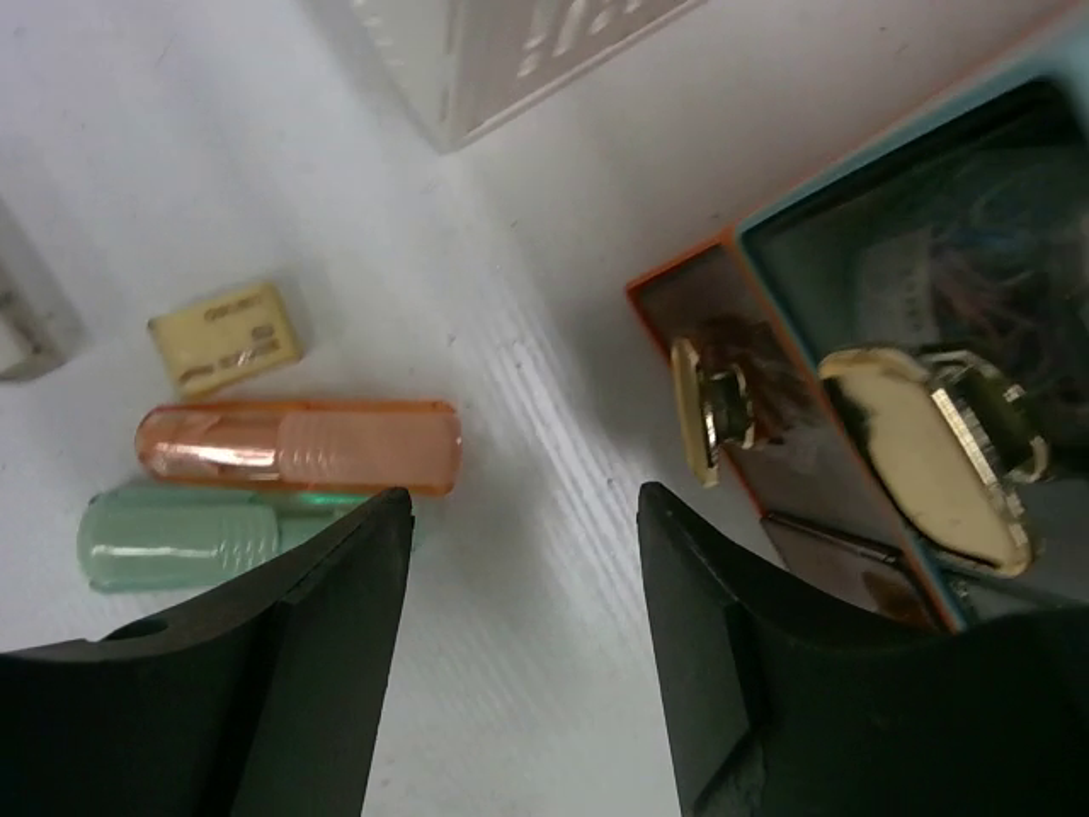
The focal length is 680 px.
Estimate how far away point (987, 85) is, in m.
0.069
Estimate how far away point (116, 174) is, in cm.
17.9
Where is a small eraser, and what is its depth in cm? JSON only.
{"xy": [235, 336], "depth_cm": 17.5}
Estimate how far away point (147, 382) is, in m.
0.182
